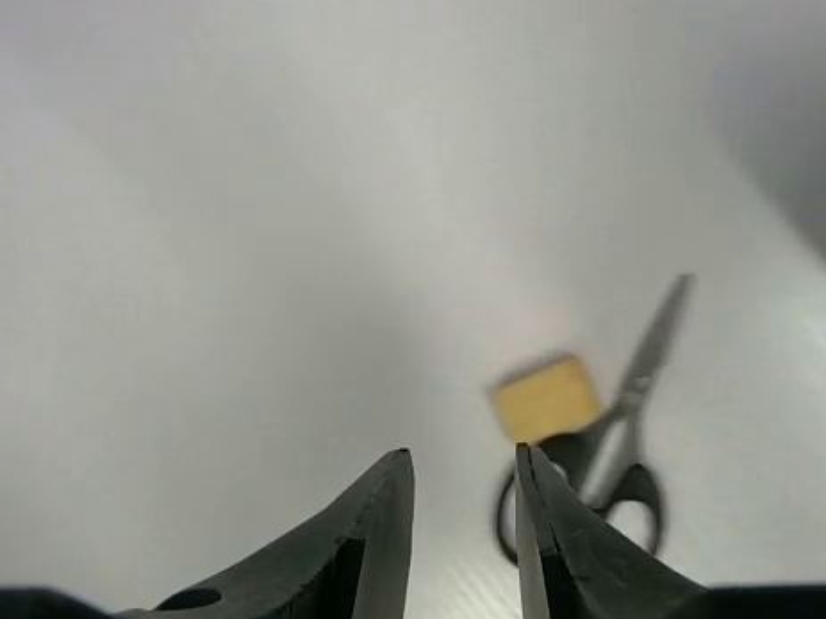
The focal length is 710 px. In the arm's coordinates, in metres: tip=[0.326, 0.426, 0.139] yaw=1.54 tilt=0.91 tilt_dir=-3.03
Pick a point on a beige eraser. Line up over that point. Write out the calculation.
Beige eraser: pixel (546, 400)
Where the gripper would land: (528, 429)
Offset right in the picture ≈ 0.006 m
Offset up in the picture ≈ 0.010 m
Picture right, in the arm's axes = (cos(yaw), sin(yaw)) = (cos(1.54), sin(1.54)) = (0.031, 1.000)
Picture up, in the arm's axes = (-sin(yaw), cos(yaw)) = (-1.000, 0.031)
Move = offset right × picture right + offset up × picture up = 0.006 × (0.031, 1.000) + 0.010 × (-1.000, 0.031) = (-0.010, 0.006) m
Goal = tip + move = (0.326, 0.426) + (-0.010, 0.006) = (0.316, 0.432) m
Length of the move = √((-0.010)² + 0.006²) = 0.012 m
Lined up before moving (within 0.02 m)? 0.012 < 0.02, so yes
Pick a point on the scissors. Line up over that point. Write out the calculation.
Scissors: pixel (625, 480)
Where the gripper would land: (528, 429)
Offset right in the picture ≈ 0.034 m
Offset up in the picture ≈ -0.018 m
Picture right, in the arm's axes = (cos(yaw), sin(yaw)) = (cos(1.54), sin(1.54)) = (0.031, 1.000)
Picture up, in the arm's axes = (-sin(yaw), cos(yaw)) = (-1.000, 0.031)
Move = offset right × picture right + offset up × picture up = 0.034 × (0.031, 1.000) + (-0.018) × (-1.000, 0.031) = (0.019, 0.033) m
Goal = tip + move = (0.326, 0.426) + (0.019, 0.033) = (0.345, 0.459) m
Length of the move = √(0.019² + 0.033²) = 0.038 m
Lined up before moving (within 0.02 m)? 0.038 ≥ 0.02, so no
